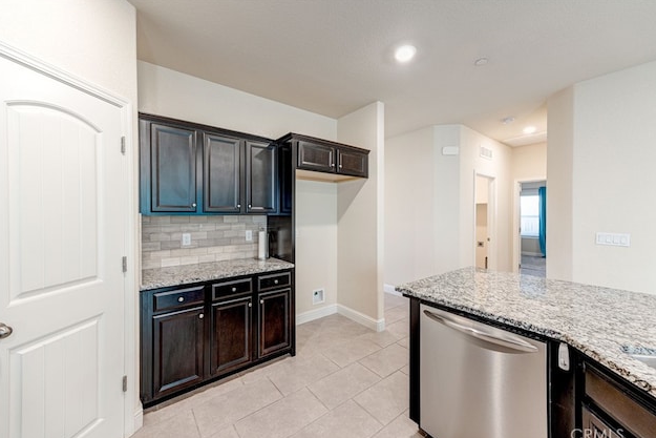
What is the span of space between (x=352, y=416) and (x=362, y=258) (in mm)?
1823

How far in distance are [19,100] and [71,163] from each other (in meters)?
0.32

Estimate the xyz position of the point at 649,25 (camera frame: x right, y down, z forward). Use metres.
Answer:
(2.43, -1.46, 1.94)

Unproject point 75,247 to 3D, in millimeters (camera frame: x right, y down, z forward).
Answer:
(-1387, 156, 1419)

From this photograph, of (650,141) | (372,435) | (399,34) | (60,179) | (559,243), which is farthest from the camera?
(559,243)

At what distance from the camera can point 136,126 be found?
176cm

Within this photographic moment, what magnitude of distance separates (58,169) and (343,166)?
2392mm

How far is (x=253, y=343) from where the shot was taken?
237cm

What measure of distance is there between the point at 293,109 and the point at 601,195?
360 centimetres

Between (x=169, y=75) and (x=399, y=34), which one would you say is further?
(x=169, y=75)

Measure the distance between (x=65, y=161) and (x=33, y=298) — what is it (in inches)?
27.7

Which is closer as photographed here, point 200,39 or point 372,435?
point 372,435

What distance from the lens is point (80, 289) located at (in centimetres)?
144

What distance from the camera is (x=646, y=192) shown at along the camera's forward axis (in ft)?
8.04

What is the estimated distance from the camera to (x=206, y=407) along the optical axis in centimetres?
194

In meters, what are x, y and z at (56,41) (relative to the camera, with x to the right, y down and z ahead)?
(-1.41, -0.92, 1.35)

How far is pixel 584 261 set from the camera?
276cm

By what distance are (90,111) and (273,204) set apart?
60.8 inches

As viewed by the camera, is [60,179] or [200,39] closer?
[60,179]

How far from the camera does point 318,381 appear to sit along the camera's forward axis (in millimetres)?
2250

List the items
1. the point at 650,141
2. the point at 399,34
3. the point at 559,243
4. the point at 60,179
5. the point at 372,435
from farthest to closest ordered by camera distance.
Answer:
the point at 559,243 > the point at 650,141 > the point at 399,34 > the point at 372,435 > the point at 60,179

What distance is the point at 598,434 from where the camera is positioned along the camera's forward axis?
3.10 ft

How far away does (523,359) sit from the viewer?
118 cm
